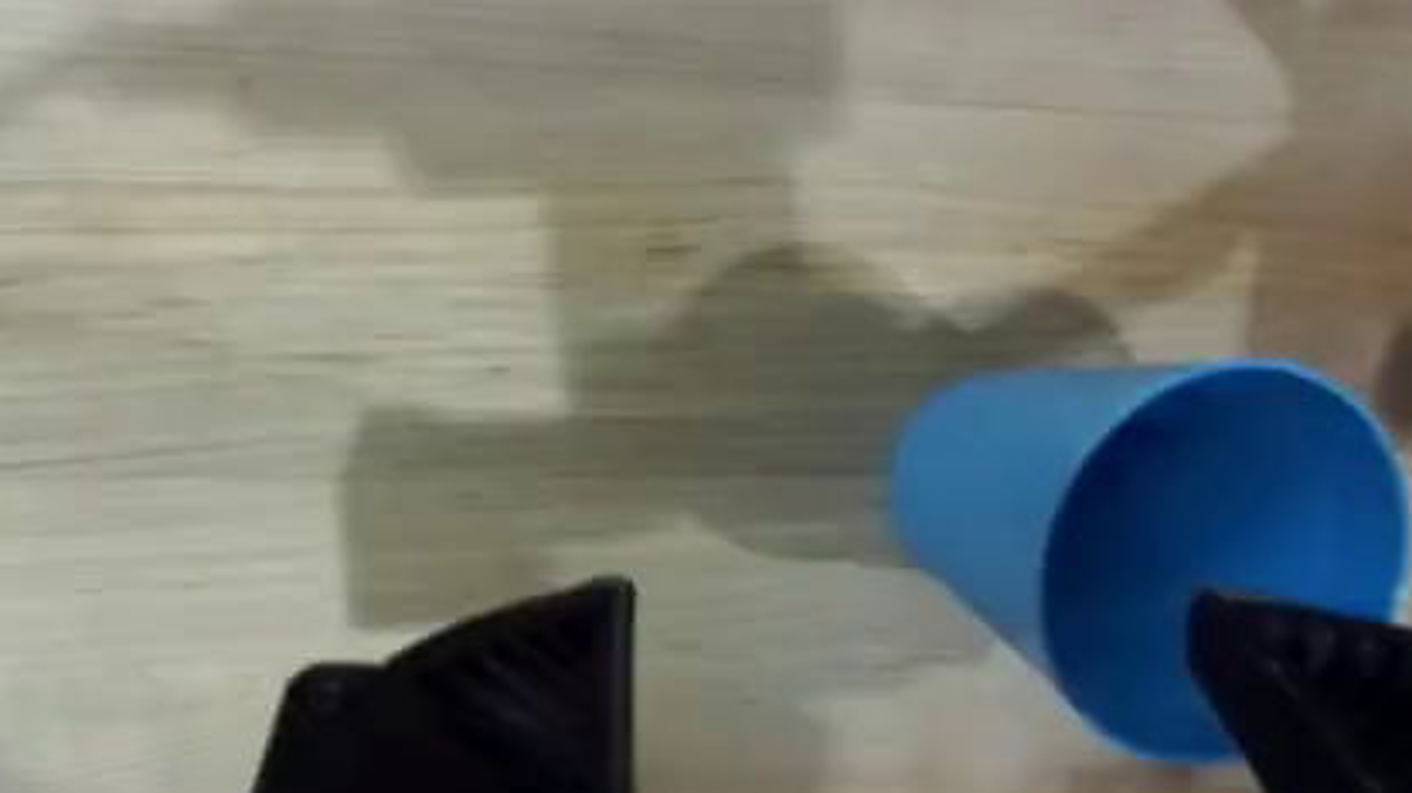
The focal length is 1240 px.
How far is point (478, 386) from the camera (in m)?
0.30
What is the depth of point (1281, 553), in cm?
25.5
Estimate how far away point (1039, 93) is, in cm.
30.5
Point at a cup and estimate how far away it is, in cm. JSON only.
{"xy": [1148, 546], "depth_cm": 28.7}
